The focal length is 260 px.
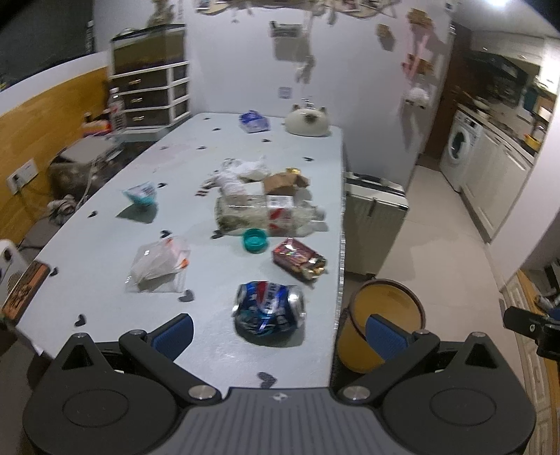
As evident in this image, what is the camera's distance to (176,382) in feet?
0.212

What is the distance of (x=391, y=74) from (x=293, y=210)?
86.3 centimetres

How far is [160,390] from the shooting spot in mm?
57

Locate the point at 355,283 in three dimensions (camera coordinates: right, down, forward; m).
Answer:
(0.426, 0.155, 1.405)

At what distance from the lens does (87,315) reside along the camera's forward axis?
0.365 meters

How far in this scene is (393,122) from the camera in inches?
38.65

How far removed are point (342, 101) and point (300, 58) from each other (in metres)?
0.266

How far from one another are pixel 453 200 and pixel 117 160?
2.778 m

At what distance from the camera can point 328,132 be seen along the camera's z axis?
99.2cm

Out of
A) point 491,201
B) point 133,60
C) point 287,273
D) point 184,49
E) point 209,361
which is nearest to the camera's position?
point 209,361

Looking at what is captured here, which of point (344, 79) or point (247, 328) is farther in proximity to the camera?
point (344, 79)

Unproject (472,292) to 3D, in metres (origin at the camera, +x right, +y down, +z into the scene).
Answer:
(1.303, 0.247, 1.394)

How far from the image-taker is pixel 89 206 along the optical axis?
576 mm

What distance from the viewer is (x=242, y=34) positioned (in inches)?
32.08

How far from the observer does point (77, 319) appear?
13.99 inches

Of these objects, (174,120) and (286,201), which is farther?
(174,120)

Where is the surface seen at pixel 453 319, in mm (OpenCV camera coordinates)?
(1026, 372, 1257)

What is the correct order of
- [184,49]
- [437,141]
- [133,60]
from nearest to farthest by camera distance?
[133,60], [184,49], [437,141]

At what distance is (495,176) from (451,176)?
83.4 centimetres

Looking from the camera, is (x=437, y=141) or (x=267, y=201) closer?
(x=267, y=201)

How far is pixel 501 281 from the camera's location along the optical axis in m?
1.393

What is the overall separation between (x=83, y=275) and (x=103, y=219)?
18.2 cm

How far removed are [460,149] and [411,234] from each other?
4.731 feet
